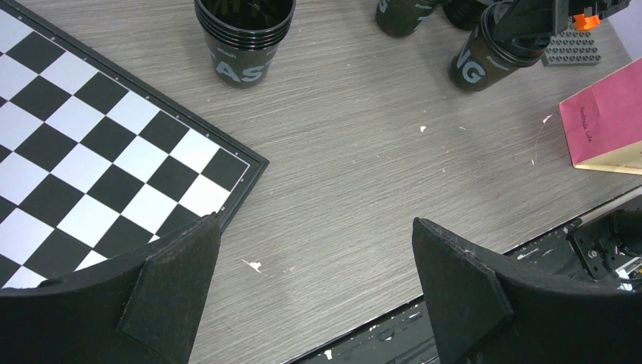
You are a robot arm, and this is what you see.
How far forward of the tool tip is the checkerboard located at (x=119, y=170), along the tool axis in inches? A rough figure will do.

5

Checking: how far is the black cup located at (x=402, y=15) from my camera right now in inches? A rough figure will do.

17

Camera view: the checkerboard located at (x=119, y=170) left or right of the gripper?

left

